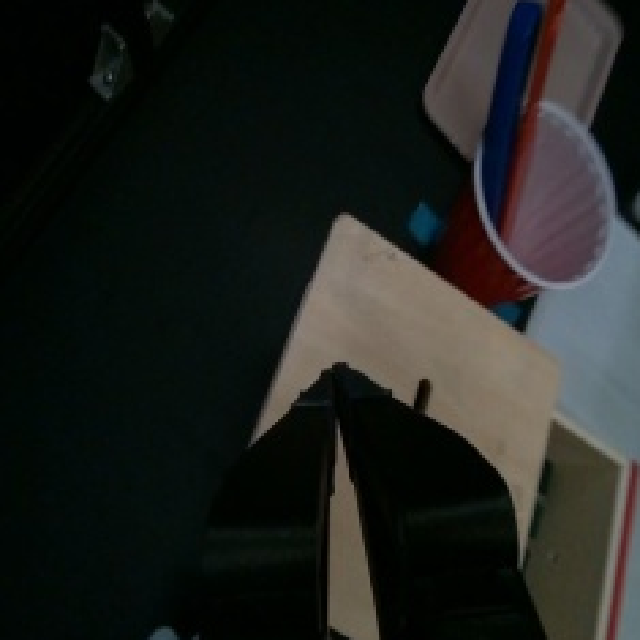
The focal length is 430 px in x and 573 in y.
<question>How far is point column 344, row 121 from where the picture was taken, in mm? Tell me briefly.</question>
<answer>The depth is 377mm.</answer>
<question>At what distance from the camera does point column 88, row 96 appear, in mm? Tell me briefly.</question>
<answer>Approximately 332mm.</answer>
<question>From this vantage point, how far off is point column 1, row 625, in mm? Tell me briefly.</question>
<answer>Around 288mm.</answer>
<question>What's the distance from my viewpoint to point column 77, row 576, in mm? Tell me briefly.</question>
<answer>Point column 77, row 576 sits about 298mm away.</answer>
<question>How far is point column 224, row 366 from where the picture was taken, in mm? Tell me briefly.</question>
<answer>Roughly 332mm.</answer>
<question>Quick check: how far is point column 224, row 366 from point column 77, row 576, in mm? Tell me briefly.</question>
<answer>My estimate is 147mm.</answer>
<question>How much distance separates the camera from point column 608, row 426, in mm? Tell me briefly.</question>
<answer>Maybe 380mm.</answer>
<question>Range to point column 148, row 625, in mm? Tell me briefly.</question>
<answer>Its depth is about 301mm.</answer>
